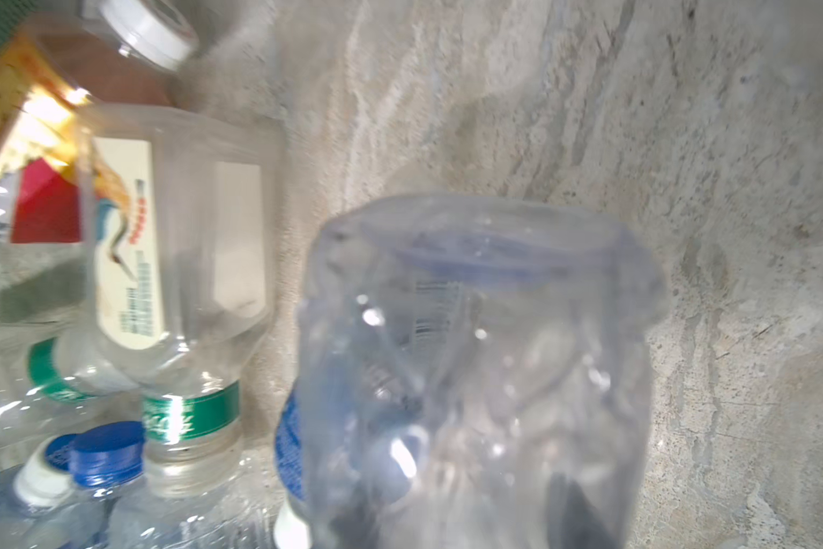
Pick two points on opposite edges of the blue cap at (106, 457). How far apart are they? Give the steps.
Real span ≈ 3.1 cm
Edge pixels: (104, 425), (108, 486)
Span in pixels = √((108 - 104)² + (486 - 425)²) = 61 px
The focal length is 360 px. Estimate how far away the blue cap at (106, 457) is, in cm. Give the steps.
Distance = focal length · real span / span in pixels = 360 · 3.1 / 61 = 18.3 cm
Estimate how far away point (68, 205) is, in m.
0.181
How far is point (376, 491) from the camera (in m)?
0.079
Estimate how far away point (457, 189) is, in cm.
17.4
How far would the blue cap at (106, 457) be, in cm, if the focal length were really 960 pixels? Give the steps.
Distance = focal length · real span / span in pixels = 960 · 3.1 / 61 = 48.8 cm
